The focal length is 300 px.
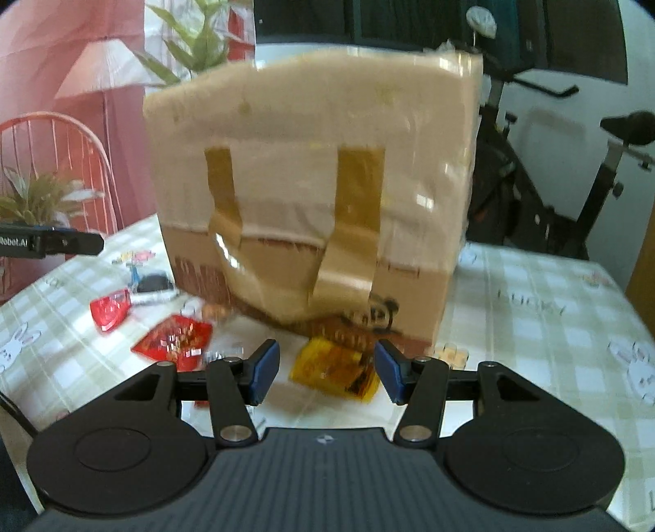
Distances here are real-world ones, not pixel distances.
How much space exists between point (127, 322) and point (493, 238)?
1.332m

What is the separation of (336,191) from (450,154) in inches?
2.77

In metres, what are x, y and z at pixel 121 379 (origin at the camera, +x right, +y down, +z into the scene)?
(-0.181, 0.096, 0.213)

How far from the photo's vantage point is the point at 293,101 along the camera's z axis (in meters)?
0.161

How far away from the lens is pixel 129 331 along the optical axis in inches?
10.64

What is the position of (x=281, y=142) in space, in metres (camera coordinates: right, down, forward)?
(-0.028, -0.080, 0.179)

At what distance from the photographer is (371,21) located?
3.739 ft

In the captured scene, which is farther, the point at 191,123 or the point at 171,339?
the point at 171,339

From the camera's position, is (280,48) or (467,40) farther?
(467,40)

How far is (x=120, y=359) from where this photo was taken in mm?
235

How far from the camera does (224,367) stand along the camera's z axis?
8.7 cm

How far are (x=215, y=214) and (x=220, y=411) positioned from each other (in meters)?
0.197

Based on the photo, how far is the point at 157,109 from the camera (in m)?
0.215

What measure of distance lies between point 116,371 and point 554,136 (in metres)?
1.538

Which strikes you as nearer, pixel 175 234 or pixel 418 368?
pixel 418 368

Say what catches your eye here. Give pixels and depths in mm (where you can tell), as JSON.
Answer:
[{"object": "exercise bike", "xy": [522, 198], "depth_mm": 996}, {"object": "yellow-orange packet", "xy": [334, 366], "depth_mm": 222}, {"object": "red chair", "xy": [53, 164]}]

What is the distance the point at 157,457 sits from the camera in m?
0.044

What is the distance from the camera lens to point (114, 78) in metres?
0.431
